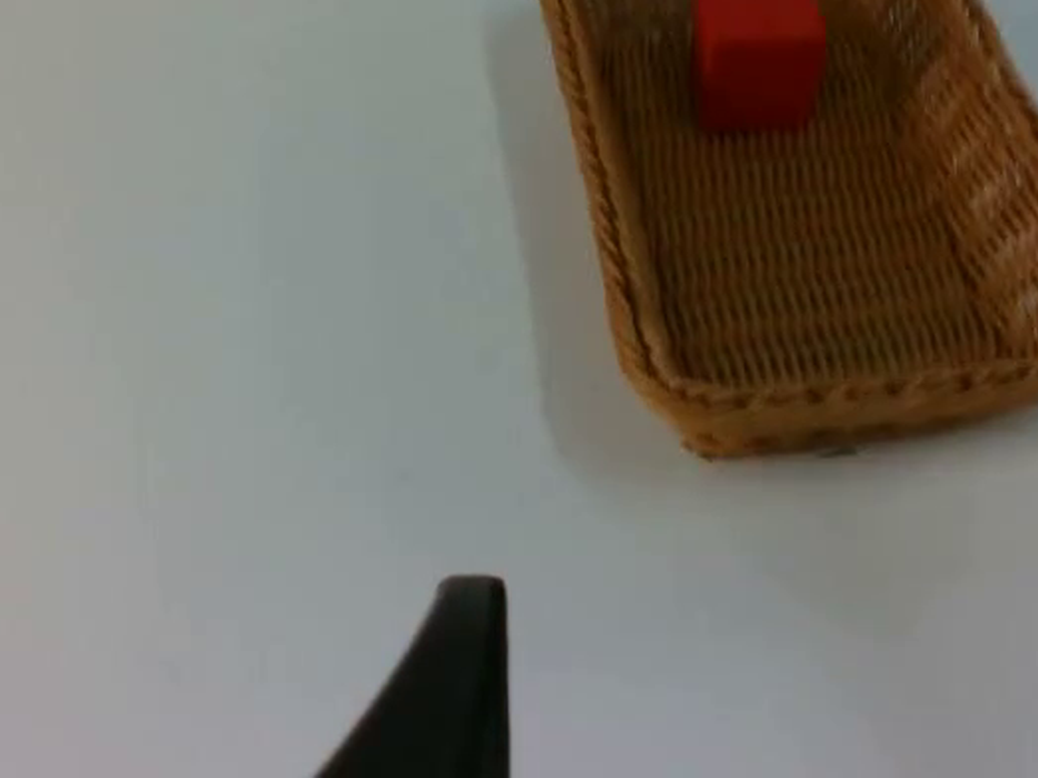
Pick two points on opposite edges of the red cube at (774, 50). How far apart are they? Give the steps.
Actual size ≈ 5.4 cm
Edge pixels: (695, 50), (824, 50)
Size in the image = 824 - 695 = 129 px
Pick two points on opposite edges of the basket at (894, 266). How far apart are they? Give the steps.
Actual size ≈ 18.7 cm
Edge pixels: (591, 206), (1037, 110)
Size in the image = √((1037 - 591)² + (206 - 110)²) = 456 px
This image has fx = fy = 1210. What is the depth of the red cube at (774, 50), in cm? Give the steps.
Depth = focal length · actual size / size in the image = 1210 · 5.4 / 129 = 50.7 cm
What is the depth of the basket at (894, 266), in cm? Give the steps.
Depth = focal length · actual size / size in the image = 1210 · 18.7 / 456 = 49.6 cm
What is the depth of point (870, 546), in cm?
44.2
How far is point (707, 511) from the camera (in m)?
0.454
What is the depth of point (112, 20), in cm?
65.6
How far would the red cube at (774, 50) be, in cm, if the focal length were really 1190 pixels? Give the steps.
Depth = focal length · actual size / size in the image = 1190 · 5.4 / 129 = 49.8 cm
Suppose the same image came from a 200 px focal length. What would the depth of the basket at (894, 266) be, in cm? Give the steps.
Depth = focal length · actual size / size in the image = 200 · 18.7 / 456 = 8.2 cm
